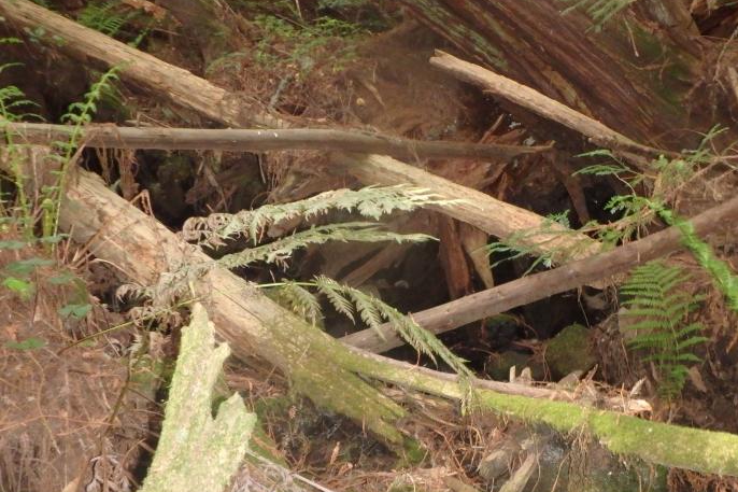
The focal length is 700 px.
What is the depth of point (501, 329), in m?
5.26
